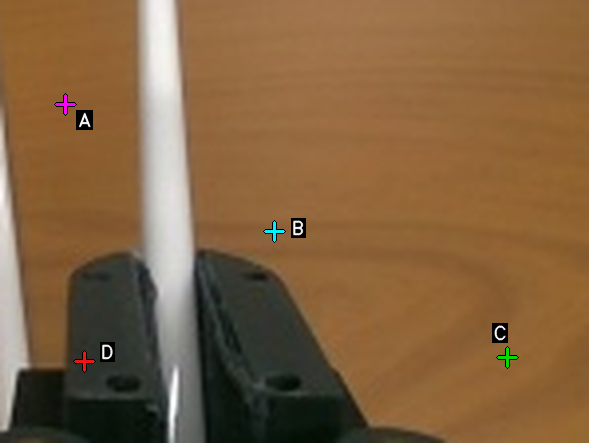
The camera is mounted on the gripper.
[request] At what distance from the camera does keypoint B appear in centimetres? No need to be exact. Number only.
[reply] 16
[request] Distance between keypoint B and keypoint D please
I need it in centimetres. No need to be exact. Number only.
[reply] 9
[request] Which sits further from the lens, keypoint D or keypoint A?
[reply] keypoint A
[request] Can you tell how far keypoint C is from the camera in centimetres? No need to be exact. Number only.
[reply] 16
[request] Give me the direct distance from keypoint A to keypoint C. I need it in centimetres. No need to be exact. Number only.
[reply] 9
